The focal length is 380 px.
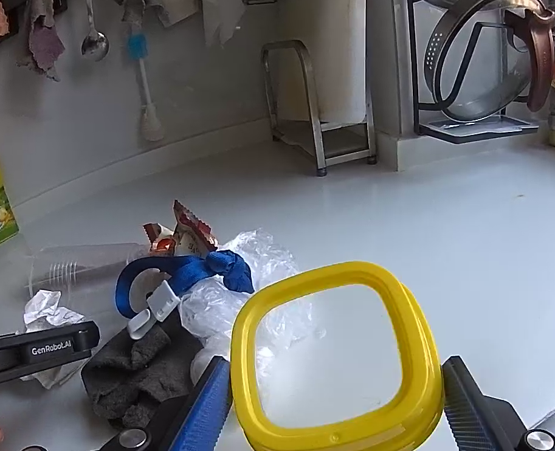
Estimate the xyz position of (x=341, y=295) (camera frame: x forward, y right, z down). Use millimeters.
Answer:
(254, 45, 48)

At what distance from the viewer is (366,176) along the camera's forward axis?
0.435 meters

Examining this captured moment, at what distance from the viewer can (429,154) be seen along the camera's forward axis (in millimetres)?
436

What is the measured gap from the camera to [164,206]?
46.6cm

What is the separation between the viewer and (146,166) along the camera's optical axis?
609 millimetres

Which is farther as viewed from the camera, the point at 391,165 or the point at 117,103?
the point at 117,103

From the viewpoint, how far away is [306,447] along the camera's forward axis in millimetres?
87

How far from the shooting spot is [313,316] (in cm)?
24.1

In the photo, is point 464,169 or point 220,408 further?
point 464,169

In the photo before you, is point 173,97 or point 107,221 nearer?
point 107,221

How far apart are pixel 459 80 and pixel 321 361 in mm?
304

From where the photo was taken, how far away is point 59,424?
0.627 feet

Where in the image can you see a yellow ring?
[334, 368]

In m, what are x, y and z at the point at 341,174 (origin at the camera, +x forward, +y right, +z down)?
(0.452, 0.078, -0.063)

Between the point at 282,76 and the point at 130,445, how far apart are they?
526mm

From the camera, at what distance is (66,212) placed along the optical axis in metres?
0.558

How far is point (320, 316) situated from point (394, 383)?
73mm

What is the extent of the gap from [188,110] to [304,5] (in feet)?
0.878
